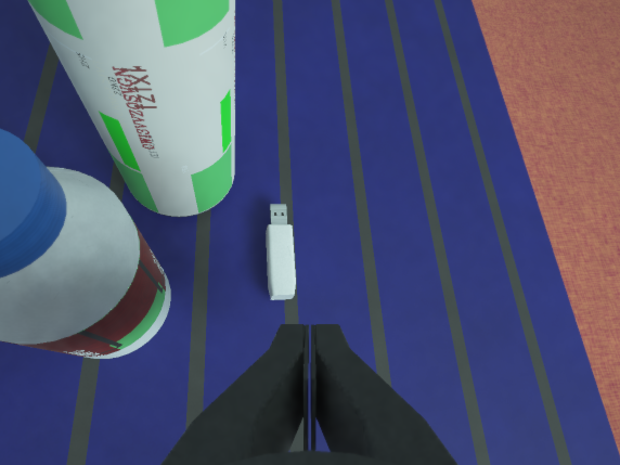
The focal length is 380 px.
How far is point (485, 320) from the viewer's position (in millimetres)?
198

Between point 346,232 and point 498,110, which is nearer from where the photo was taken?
point 346,232

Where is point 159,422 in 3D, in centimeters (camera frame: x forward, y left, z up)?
(15.6, 6.1, -7.7)

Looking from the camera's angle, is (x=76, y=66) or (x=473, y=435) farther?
(x=473, y=435)

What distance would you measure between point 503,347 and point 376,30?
22.2cm

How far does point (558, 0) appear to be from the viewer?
5.302 feet

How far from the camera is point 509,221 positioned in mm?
225

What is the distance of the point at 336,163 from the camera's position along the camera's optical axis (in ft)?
0.714

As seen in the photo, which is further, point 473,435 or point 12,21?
point 12,21

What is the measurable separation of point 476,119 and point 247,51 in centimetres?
15.7

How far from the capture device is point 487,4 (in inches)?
59.36

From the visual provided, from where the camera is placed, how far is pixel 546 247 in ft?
0.731

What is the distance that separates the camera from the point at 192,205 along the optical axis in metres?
0.176

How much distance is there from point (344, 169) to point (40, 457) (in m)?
0.185

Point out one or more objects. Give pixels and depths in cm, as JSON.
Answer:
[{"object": "plug", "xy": [280, 255], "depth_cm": 17.7}, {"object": "bottle", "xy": [55, 256], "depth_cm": 8.7}, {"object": "can", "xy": [150, 69], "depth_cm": 9.9}]

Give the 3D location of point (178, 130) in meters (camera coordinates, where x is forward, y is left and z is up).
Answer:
(0.124, 0.043, 0.034)

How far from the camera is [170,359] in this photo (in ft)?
0.540

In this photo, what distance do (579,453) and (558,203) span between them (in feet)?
4.005
